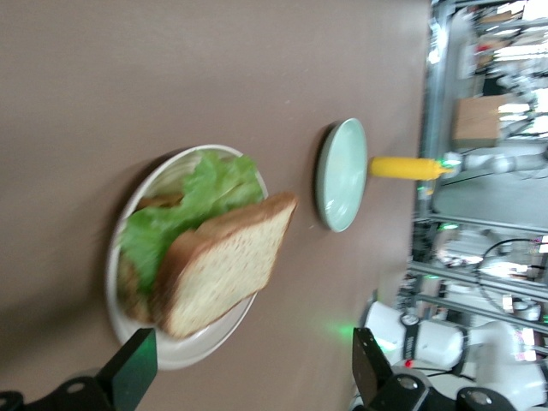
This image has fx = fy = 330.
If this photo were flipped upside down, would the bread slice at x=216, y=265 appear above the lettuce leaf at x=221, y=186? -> Yes.
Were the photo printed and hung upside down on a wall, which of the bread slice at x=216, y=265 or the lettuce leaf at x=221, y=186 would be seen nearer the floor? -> The lettuce leaf.
